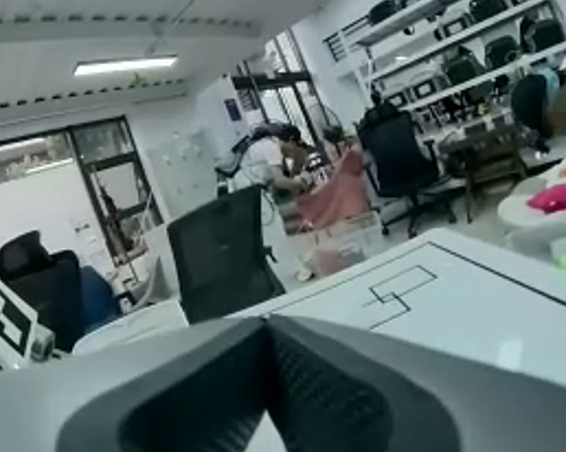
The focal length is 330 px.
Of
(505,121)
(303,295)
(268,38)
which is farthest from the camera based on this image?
(268,38)

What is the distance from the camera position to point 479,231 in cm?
220.3

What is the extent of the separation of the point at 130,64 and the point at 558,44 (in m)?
3.940

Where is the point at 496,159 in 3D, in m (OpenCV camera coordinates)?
(1.782, -0.485, 2.457)

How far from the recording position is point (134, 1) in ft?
7.823

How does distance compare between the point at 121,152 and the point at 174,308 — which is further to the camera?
the point at 121,152

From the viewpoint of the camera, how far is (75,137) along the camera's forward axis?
3.766m

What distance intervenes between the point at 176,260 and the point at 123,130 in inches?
146.71

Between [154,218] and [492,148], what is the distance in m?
4.067

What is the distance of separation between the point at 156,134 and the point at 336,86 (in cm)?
279.6

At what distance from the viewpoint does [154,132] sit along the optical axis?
431.9 centimetres

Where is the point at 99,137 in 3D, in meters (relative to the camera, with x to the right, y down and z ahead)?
(-2.476, -1.119, 3.959)

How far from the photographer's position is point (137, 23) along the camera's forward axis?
271.7 cm

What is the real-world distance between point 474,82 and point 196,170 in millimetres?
3622

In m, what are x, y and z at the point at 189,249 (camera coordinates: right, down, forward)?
(-0.355, 0.095, 1.254)

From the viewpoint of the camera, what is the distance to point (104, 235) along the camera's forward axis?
408.9 centimetres

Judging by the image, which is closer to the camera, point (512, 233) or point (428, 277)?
point (428, 277)

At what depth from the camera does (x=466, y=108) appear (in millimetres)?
2928

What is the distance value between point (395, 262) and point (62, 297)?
128.9cm

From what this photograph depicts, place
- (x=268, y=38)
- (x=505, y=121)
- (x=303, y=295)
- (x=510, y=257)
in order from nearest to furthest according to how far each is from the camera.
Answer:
(x=510, y=257) → (x=303, y=295) → (x=505, y=121) → (x=268, y=38)

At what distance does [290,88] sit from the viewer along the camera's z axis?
462.7 cm

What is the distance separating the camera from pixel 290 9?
11.689 feet

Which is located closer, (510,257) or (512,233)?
(510,257)
